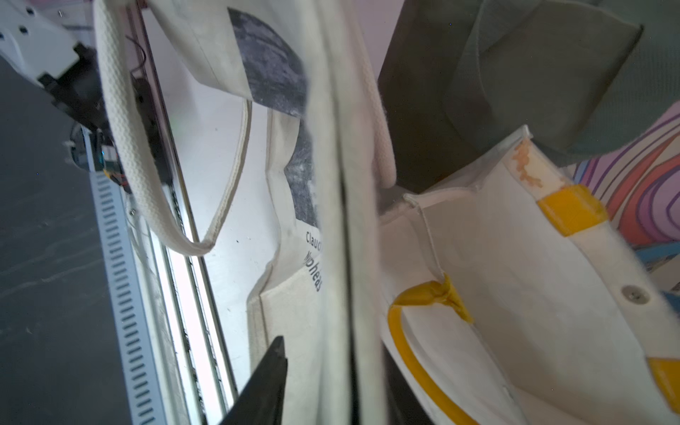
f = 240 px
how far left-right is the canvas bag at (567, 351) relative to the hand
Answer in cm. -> Roughly 26.4 cm right.
